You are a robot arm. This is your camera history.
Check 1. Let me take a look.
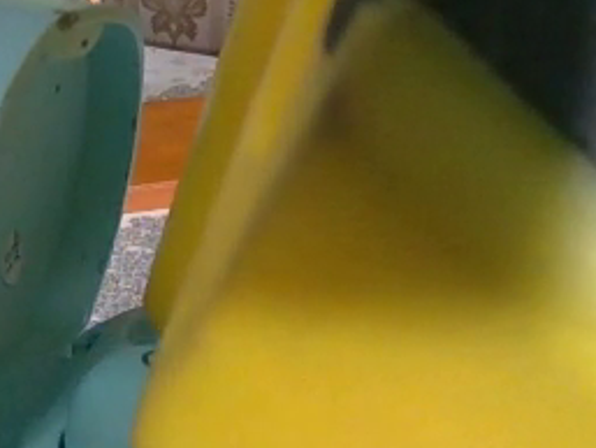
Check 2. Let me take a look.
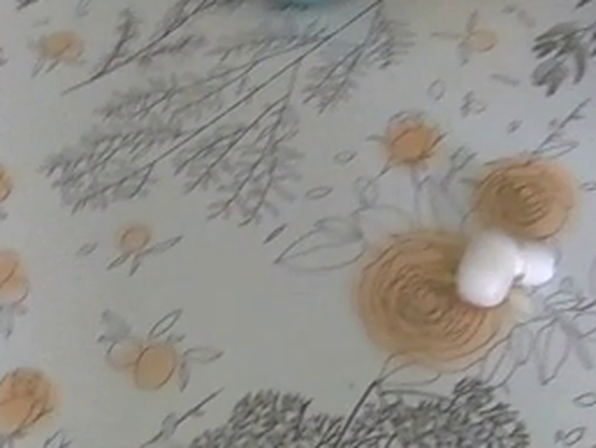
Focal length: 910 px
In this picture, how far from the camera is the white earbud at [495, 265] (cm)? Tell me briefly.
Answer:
That's 24 centimetres.
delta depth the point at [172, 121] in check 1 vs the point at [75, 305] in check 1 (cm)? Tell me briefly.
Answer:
It's 50 centimetres deeper.
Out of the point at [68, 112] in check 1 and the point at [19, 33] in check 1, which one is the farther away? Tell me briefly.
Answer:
The point at [68, 112] in check 1.
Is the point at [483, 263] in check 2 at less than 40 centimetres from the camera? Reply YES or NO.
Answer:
YES
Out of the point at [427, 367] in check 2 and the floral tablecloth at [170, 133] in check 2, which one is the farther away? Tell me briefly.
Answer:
That's the floral tablecloth at [170, 133] in check 2.
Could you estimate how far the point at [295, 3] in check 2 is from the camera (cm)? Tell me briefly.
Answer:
32 centimetres.
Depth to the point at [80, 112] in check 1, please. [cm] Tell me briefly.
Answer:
9 centimetres or so.
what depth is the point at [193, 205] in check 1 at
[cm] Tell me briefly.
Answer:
Close to 8 centimetres.
